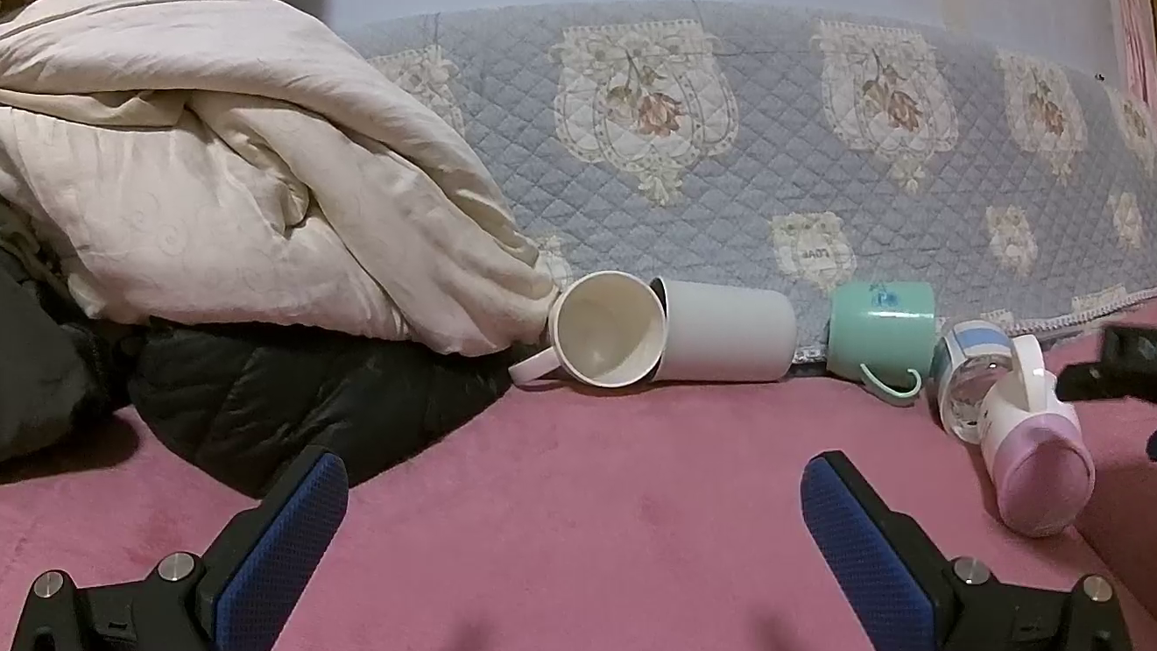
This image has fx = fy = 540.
The blue-and-white cup @ [966, 364] sits toward which compass direction, east or west, if this photo was taken with the camera level and looking north?

east

With the gripper at the image centre, which of its sides is less likely to bump the green cup @ [878, 329], left or right?

left

If I push the blue-and-white cup @ [966, 364] from its right side, will it move toward the centre or away from the centre of the photo?

toward the centre

Which of the green cup @ [878, 329] or the cream mug does not have the other one to its left, from the camera's view?

the cream mug

